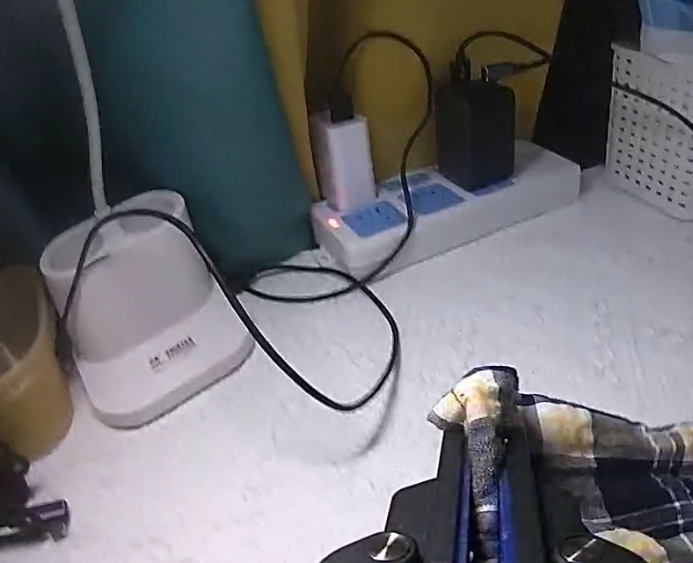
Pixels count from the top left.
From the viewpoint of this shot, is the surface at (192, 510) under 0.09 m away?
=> Nope.
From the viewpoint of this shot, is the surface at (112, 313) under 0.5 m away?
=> Yep.
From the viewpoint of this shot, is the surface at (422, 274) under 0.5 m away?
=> Yep.
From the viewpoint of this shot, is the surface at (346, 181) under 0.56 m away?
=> Yep.
